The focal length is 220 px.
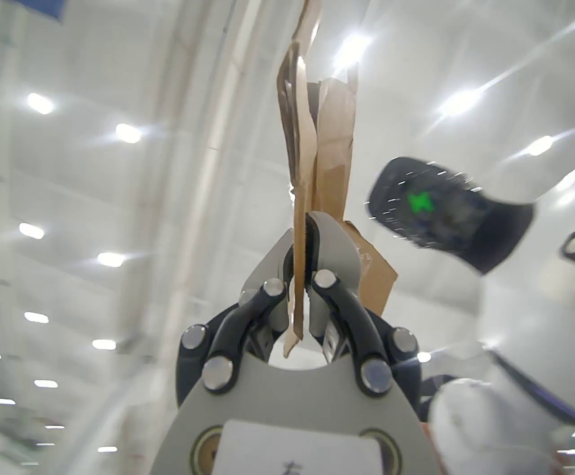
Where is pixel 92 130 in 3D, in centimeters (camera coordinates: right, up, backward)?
(-312.7, 145.7, -310.6)

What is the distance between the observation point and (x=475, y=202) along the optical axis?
1.174ft

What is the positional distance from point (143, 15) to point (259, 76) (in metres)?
1.788

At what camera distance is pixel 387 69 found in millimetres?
3054

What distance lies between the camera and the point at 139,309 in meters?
4.629

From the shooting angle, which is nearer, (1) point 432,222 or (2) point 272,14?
(1) point 432,222

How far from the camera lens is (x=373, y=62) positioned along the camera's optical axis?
304.2 cm

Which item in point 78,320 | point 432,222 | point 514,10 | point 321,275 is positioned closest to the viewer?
point 321,275

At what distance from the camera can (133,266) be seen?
4.094 meters

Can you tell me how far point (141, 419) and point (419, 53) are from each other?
351.67 inches

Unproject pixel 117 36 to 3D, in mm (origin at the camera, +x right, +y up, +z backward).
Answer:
(-2529, 2681, -2780)

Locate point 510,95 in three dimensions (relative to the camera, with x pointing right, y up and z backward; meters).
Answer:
(3.207, 1.923, -3.006)

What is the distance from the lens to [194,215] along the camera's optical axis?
3.586 meters

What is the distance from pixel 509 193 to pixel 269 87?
4.158 meters

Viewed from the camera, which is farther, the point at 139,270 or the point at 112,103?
the point at 139,270

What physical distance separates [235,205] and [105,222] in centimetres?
228.9

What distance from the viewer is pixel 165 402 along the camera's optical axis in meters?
4.627

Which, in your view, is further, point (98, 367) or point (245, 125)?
point (98, 367)

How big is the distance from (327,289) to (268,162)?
3.840 meters

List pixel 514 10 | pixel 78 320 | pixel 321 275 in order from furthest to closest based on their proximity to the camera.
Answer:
pixel 78 320
pixel 514 10
pixel 321 275

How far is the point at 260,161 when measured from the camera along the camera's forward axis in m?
3.730

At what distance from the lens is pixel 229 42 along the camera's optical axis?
281.6cm

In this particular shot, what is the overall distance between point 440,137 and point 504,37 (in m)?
1.663
